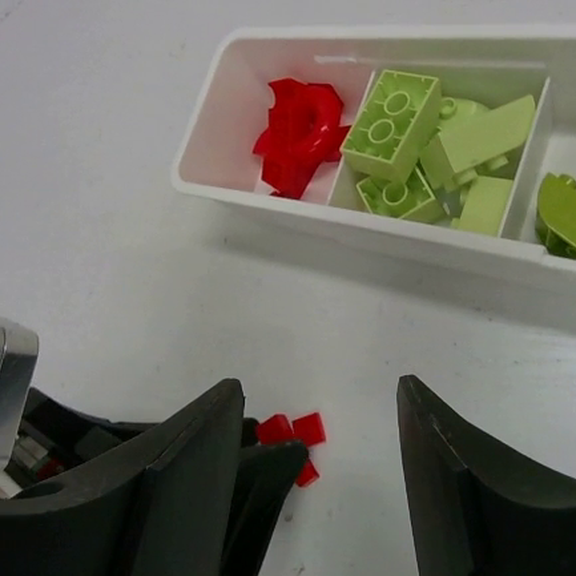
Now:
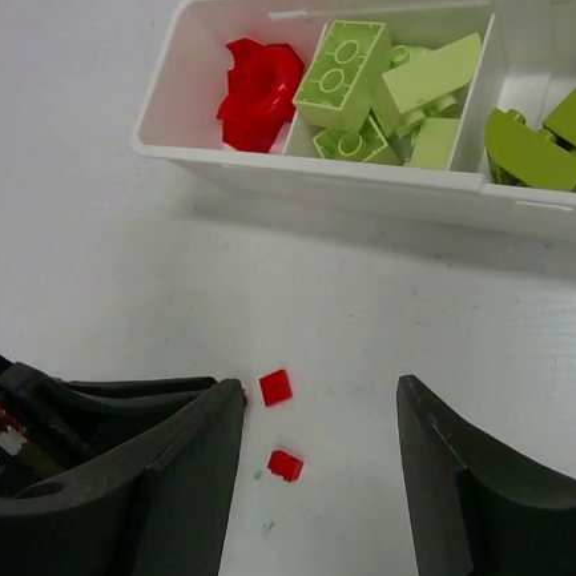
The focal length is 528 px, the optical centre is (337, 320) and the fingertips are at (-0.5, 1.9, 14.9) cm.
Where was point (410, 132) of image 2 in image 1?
[459, 188]
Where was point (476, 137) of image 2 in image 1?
[526, 198]
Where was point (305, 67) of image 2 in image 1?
[348, 110]
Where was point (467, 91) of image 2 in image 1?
[521, 154]
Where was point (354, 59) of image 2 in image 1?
[405, 111]
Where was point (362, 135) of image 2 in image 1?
[408, 185]
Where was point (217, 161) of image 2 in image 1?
[261, 206]
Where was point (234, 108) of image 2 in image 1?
[275, 147]
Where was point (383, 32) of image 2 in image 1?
[436, 87]
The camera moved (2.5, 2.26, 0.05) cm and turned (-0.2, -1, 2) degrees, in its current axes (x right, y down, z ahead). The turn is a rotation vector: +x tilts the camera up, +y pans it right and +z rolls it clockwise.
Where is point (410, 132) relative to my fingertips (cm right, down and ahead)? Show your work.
Match in image 1: (459, 188)
Lens distortion: small
Corrected for the turn = (459, 188) rotated by (0.2, 1, -2) degrees = (464, 181)
Shift in x = 464 − 410 = 54 px
Pixels from centre = 464 − 337 = 127 px
Depth = (focal length × move right − pixels from centre × move ahead) ÷ shift = (528 × 2.5 − 127 × 0.05) ÷ 54 = (1320 − 6.35) ÷ 54 = 1313.65 ÷ 54 = 24.3 cm
Right of the camera = (x − centre x) × depth ÷ focal length = (410 − 337) × 24.3 ÷ 528 = 3.4 cm
Down from the camera = (y − centre y) × depth ÷ focal length = (132 − 320) × 24.3 ÷ 528 = -8.7 cm
Offset = (right, down, depth) − fingertips = (3.4, -8.7, 24.3) − (-0.5, 1.9, 14.9) = (3.9, -10.6, 9.4) cm
Is that point where the fingertips would close? no
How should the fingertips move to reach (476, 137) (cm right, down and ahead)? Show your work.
Match in image 1: (526, 198)
Lens distortion: small
Corrected for the turn = (526, 198) rotated by (0.2, 1, -2) degrees = (532, 189)
Shift in x = 532 − 476 = 56 px
Pixels from centre = 532 − 337 = 195 px
Depth = (focal length × move right − pixels from centre × move ahead) ÷ shift = (528 × 2.5 − 195 × 0.05) ÷ 56 = (1320 − 9.75) ÷ 56 = 1310.25 ÷ 56 = 23.4 cm
Right of the camera = (x − centre x) × depth ÷ focal length = (476 − 337) × 23.4 ÷ 528 = 6.2 cm
Down from the camera = (y − centre y) × depth ÷ focal length = (137 − 320) × 23.4 ÷ 528 = -8.1 cm
Offset = (right, down, depth) − fingertips = (6.2, -8.1, 23.4) − (-0.5, 1.9, 14.9) = (6.7, -10.0, 8.5) cm
Is that point where the fingertips would close? no
